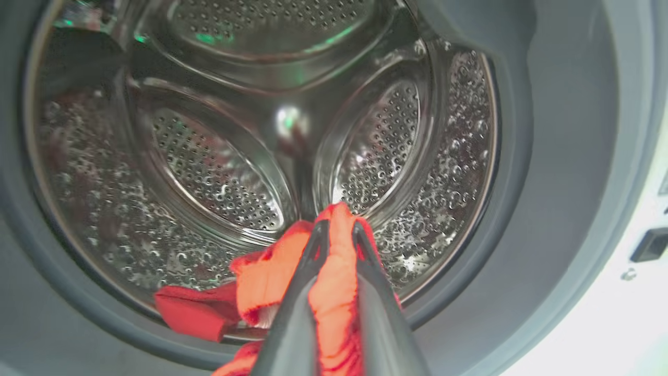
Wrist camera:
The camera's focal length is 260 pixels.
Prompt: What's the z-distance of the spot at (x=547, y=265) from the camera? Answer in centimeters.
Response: 12.4 centimeters

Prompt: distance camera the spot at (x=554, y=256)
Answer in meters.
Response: 0.121 meters

